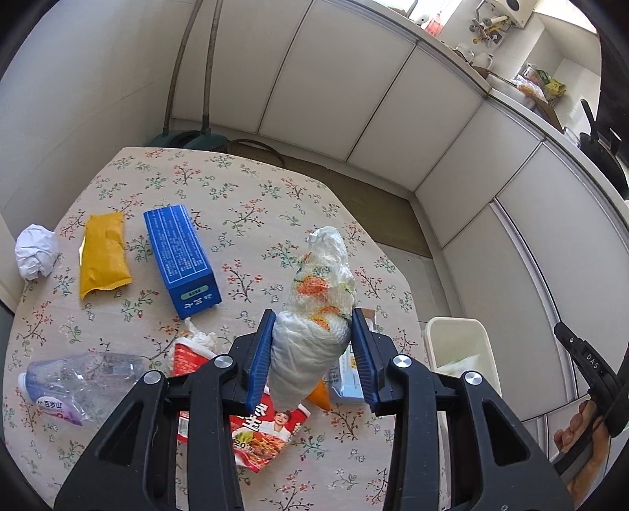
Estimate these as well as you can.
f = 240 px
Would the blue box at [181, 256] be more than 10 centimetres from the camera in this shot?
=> Yes.
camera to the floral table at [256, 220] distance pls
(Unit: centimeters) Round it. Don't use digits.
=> Thirty-six centimetres.
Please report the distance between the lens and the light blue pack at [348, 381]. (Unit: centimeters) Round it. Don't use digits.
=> Twenty-four centimetres.
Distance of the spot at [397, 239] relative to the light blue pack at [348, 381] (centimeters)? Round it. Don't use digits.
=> Eighty-one centimetres.
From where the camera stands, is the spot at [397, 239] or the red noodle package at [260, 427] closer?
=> The red noodle package at [260, 427].
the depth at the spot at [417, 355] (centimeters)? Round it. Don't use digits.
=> Thirty-three centimetres.
